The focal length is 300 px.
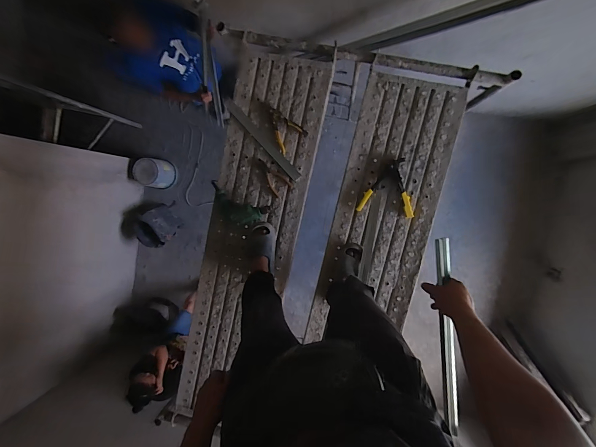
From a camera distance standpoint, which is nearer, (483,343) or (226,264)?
(483,343)

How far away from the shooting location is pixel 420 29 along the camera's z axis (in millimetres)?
1621

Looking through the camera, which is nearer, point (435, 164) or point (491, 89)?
point (435, 164)

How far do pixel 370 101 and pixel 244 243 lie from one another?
81.6 cm

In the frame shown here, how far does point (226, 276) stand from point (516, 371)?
3.758 feet

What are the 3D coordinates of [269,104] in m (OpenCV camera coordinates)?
(-0.122, -0.505, 1.282)

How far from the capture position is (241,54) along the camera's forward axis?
1.315m

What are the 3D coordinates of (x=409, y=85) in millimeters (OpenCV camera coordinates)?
(465, -573, 1258)

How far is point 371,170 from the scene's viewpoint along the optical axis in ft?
4.228

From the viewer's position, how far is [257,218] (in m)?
1.328

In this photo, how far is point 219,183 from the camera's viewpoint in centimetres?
134.7

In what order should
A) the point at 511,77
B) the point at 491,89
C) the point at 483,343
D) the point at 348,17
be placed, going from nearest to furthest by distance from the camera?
the point at 483,343, the point at 511,77, the point at 491,89, the point at 348,17

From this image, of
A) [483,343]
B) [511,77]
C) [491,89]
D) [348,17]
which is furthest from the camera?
[348,17]

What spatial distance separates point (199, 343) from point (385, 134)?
1.273 meters

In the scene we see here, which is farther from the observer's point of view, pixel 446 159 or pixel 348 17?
pixel 348 17

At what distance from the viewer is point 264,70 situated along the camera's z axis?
1.304 m

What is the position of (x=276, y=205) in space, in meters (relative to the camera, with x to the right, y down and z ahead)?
(-0.097, -0.078, 1.325)

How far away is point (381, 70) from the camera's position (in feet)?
4.208

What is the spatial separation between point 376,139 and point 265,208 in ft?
1.843

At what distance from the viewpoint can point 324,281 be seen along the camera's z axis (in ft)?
4.421

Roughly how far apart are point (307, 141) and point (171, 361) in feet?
7.012

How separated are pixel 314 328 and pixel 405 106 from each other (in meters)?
1.036

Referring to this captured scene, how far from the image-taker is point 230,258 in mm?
1356
